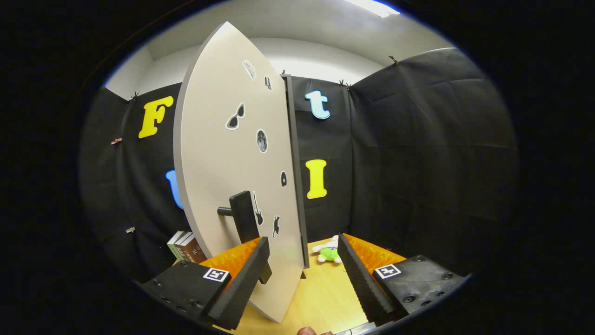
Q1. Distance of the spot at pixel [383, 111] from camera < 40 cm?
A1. No

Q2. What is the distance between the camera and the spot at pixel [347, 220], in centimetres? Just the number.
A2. 133.0

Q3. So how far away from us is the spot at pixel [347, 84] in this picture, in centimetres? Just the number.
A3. 113.5

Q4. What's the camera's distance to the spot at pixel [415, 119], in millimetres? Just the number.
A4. 582

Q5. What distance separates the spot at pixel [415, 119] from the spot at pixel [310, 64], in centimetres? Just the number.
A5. 103.9

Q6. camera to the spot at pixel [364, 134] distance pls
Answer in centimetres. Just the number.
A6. 107.9

